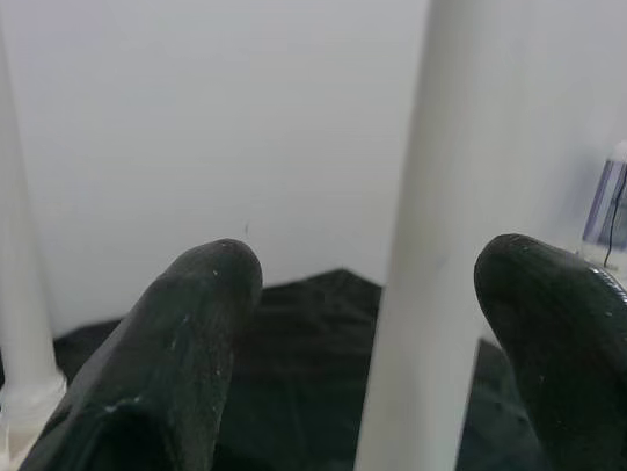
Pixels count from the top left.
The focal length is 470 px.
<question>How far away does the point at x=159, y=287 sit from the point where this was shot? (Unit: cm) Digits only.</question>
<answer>7</answer>
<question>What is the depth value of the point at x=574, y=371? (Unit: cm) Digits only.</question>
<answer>6</answer>
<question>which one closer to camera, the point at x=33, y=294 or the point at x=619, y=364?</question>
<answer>point at x=619, y=364</answer>
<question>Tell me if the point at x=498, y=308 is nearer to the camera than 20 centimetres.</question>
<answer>Yes.</answer>
